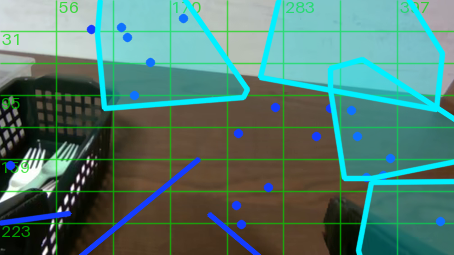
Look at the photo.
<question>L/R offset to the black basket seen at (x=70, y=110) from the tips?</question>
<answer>Left: 14.1 centimetres</answer>
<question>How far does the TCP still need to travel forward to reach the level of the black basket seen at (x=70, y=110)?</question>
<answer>25.0 centimetres</answer>
